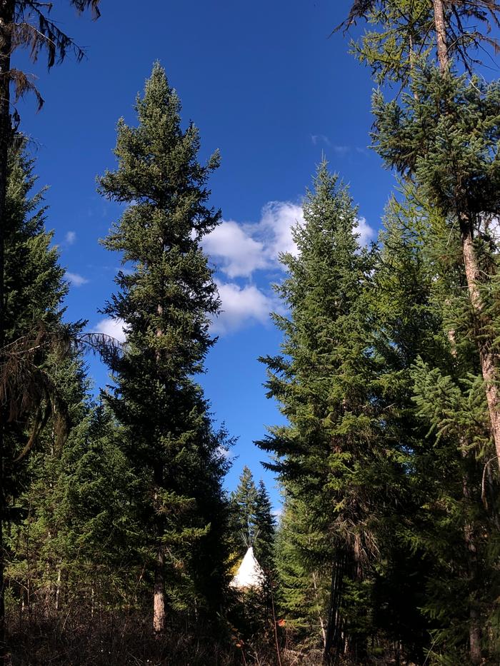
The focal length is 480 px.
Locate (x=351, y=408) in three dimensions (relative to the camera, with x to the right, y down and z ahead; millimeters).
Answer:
(2902, 2174, 13820)

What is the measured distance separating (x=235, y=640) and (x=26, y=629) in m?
4.10

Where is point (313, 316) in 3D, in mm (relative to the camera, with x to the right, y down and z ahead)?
(1936, -503, 14742)

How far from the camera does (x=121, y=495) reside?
45.5ft

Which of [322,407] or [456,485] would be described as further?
[322,407]

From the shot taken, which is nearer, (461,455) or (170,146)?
(461,455)

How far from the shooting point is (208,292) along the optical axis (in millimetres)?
16234

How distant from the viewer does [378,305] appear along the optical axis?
13414mm

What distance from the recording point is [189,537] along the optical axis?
1282 centimetres

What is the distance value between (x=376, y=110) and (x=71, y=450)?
15257 mm

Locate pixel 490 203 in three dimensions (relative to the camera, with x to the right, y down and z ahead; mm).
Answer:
(3843, -2067, 7695)

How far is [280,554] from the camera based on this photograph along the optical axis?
85.6 feet

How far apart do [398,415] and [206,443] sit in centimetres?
612

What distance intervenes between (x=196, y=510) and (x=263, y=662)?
726 cm

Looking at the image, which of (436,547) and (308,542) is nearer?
(436,547)

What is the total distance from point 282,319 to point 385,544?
7512mm

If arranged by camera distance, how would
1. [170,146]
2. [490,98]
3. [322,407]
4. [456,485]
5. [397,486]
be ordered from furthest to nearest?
[170,146], [322,407], [397,486], [456,485], [490,98]

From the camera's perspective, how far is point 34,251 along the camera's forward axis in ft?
56.2

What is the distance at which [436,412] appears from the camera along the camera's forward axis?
6648mm

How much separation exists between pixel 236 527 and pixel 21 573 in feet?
23.5

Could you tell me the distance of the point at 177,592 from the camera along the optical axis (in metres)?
16.8

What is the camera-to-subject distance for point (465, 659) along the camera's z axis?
7.90 meters

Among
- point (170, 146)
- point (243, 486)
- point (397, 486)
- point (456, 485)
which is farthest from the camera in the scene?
point (243, 486)
